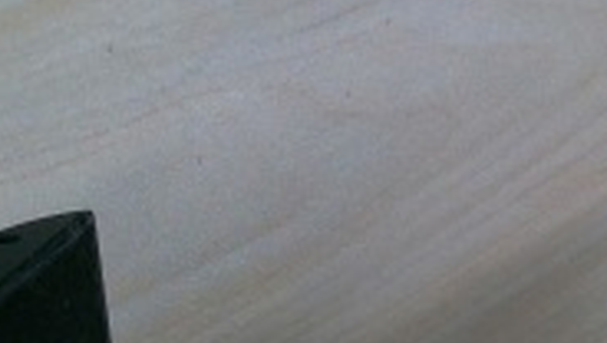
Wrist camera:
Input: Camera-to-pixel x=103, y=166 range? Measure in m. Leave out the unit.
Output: 0.140
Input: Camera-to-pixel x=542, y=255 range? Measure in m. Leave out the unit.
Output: 0.127
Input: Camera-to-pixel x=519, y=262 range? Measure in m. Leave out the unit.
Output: 0.127
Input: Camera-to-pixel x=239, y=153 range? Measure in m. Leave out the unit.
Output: 0.137
